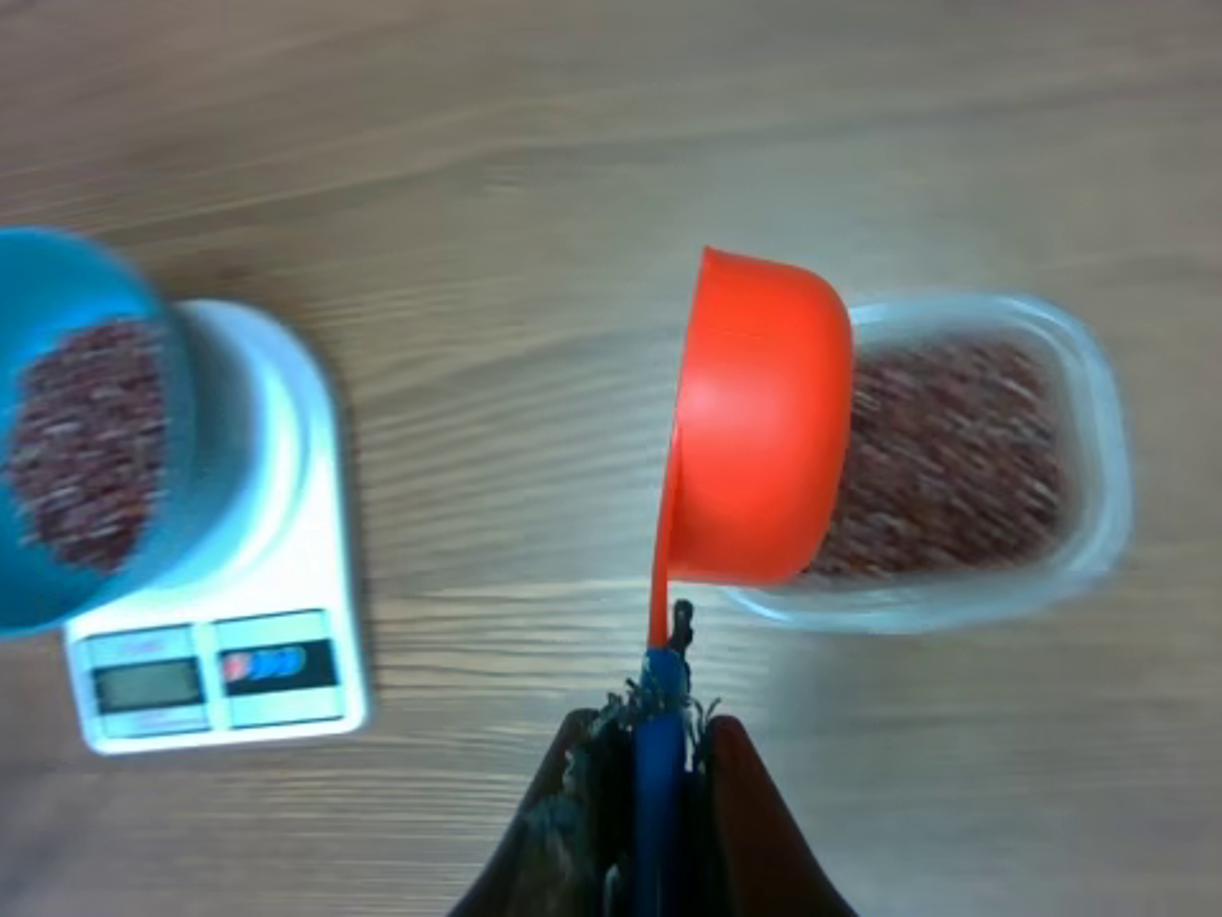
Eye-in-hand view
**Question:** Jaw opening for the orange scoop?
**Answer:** 29 millimeters or so.

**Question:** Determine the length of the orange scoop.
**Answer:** around 57 millimeters

